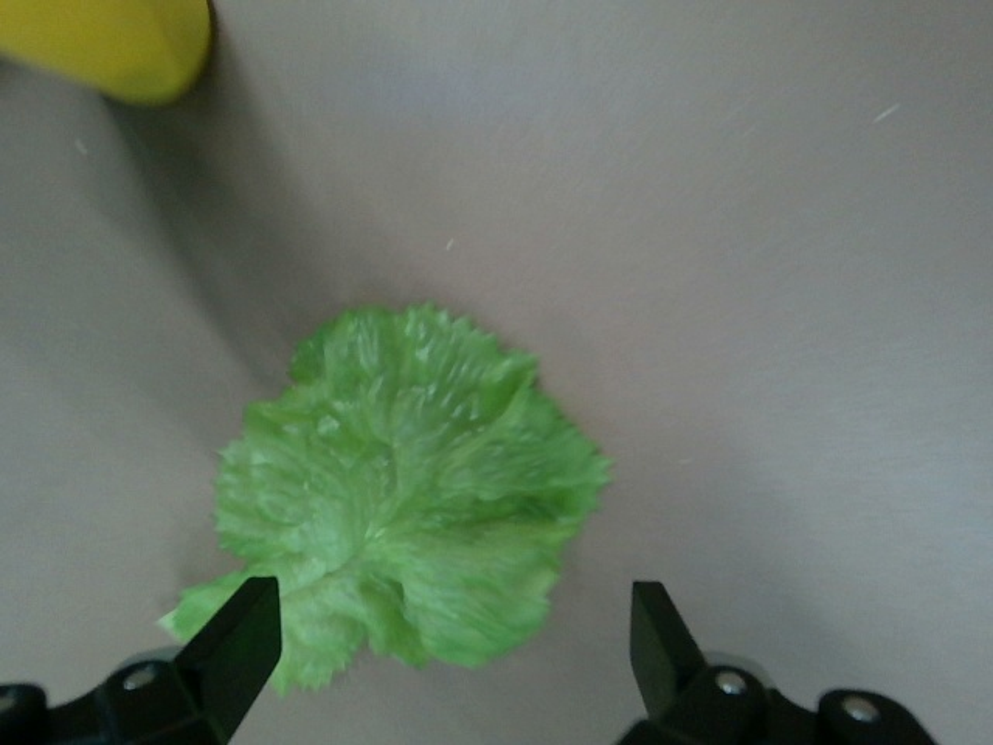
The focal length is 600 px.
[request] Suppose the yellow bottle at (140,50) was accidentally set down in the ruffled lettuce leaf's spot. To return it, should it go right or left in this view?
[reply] left
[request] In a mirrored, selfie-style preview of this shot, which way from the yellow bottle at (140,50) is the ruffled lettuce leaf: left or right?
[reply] left
